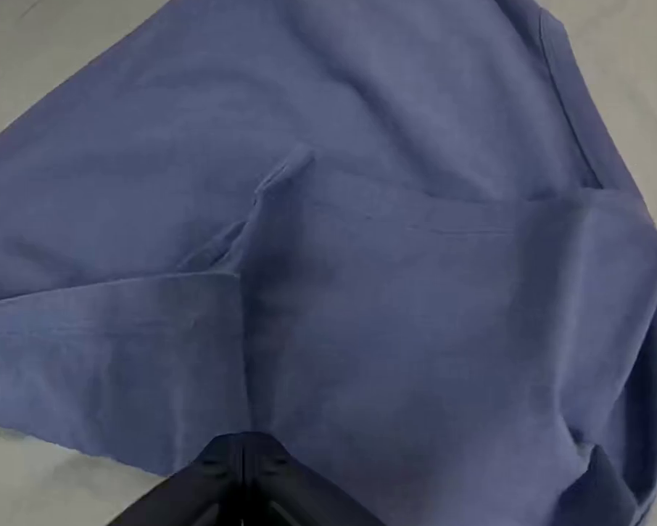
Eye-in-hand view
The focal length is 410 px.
How much farther from the viewer is the spot at x=578, y=320 than the spot at x=426, y=516?

The gap is 2.3 cm.

Camera-to-spot at x=8, y=378 range?

Looks like 13.8 cm.

Depth reading at the spot at x=31, y=400?

The depth is 13.7 cm.

How far back from the lens is the spot at x=381, y=326?

Somewhere near 14.0 cm.

The spot at x=537, y=203 is less than 8 cm from camera, true?

No.

Please tell me the depth of the spot at x=449, y=244 as seen from the camera.

Approximately 15.5 cm.

